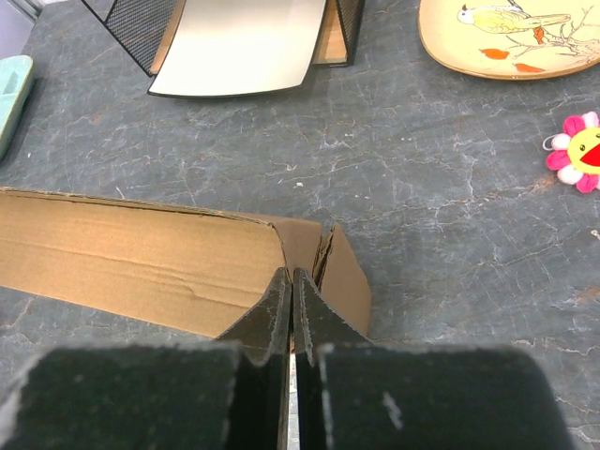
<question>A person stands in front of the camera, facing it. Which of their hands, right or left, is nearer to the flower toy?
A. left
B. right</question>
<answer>A. left</answer>
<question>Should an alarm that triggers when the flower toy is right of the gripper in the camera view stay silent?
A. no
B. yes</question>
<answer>A. no</answer>
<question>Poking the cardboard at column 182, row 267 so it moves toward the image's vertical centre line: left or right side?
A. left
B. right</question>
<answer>A. left</answer>
